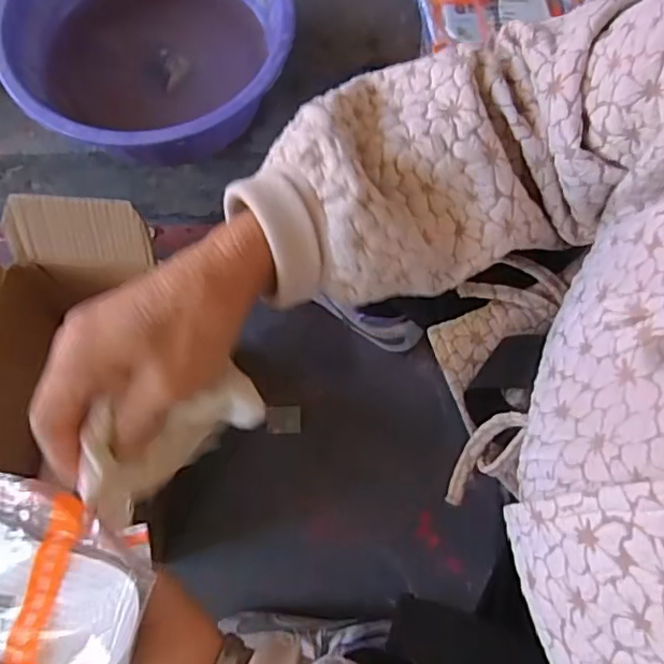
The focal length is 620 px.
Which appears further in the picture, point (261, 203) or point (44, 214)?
point (44, 214)

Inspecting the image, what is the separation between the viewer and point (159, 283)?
27.2 cm

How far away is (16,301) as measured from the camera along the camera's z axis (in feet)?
1.979

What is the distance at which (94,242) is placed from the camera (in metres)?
0.590

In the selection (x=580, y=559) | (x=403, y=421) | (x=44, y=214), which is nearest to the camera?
(x=580, y=559)

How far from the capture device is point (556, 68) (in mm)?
280

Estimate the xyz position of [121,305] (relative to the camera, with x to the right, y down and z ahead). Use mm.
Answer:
(-92, -13, 271)

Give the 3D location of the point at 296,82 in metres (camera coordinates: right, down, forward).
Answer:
(-0.039, -0.274, 0.649)

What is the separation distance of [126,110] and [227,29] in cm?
15.7

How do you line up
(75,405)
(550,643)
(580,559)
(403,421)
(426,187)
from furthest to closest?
1. (403,421)
2. (426,187)
3. (75,405)
4. (550,643)
5. (580,559)

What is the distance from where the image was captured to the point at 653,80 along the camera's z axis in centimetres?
24.2

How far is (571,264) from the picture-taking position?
14.47 inches

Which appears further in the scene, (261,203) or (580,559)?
(261,203)

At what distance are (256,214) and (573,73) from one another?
15.8 centimetres

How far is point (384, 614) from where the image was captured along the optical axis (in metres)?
0.705

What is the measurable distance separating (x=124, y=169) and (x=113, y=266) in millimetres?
149

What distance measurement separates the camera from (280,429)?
2.473ft

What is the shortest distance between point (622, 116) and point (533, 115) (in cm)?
5.3

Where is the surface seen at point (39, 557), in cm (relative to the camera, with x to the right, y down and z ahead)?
(-13.0, 9.8, 28.6)

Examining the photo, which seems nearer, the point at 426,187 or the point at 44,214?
the point at 426,187

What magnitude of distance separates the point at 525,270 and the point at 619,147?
0.105m

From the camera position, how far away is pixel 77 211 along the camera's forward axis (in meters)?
0.570

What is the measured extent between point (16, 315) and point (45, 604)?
401 mm
